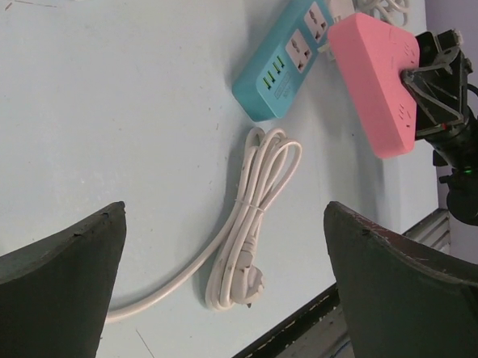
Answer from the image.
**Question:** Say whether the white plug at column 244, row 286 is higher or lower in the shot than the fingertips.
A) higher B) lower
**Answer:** B

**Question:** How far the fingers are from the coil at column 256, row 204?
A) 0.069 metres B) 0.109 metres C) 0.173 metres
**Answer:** C

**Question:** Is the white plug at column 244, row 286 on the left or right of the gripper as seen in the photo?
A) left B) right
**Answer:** B

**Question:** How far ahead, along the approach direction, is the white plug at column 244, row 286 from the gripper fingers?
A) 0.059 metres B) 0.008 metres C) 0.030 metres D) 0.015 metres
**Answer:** C

